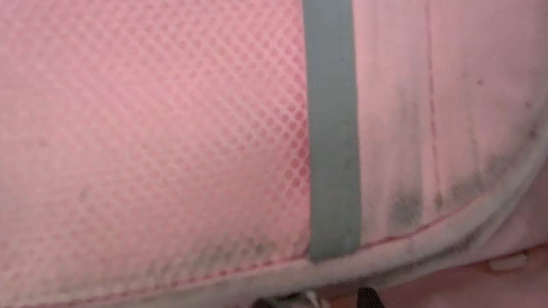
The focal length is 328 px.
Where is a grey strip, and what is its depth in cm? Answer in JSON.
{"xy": [327, 51], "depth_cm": 7.2}
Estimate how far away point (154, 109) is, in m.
0.071
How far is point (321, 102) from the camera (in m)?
0.075
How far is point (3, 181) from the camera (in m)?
0.069
